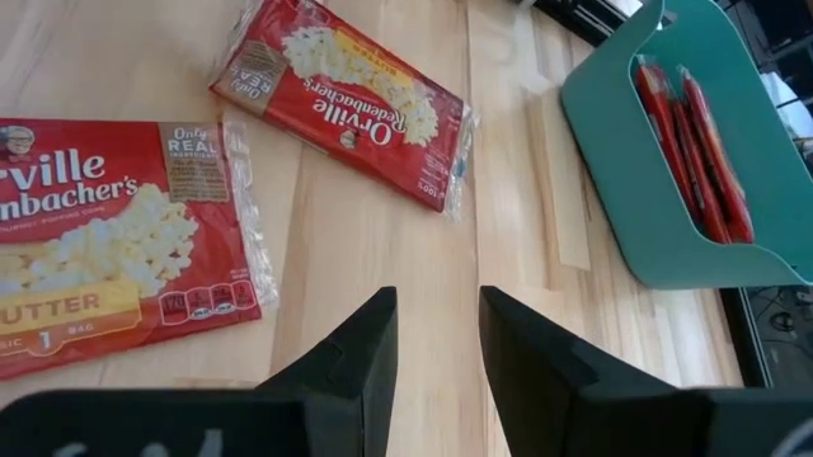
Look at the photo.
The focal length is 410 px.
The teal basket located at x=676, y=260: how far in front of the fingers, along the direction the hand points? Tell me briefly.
22.9 centimeters forward.
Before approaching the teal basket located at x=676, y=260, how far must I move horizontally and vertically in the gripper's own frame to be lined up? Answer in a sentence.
Go 22.8 centimeters to the right and 9.3 centimeters down.
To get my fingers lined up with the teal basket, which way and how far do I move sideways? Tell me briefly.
22.8 centimeters to the right.
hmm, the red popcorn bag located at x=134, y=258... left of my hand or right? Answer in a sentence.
I'm going with left.
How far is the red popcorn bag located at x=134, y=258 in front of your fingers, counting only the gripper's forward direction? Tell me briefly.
Roughly 6.4 centimeters ahead of the tips.
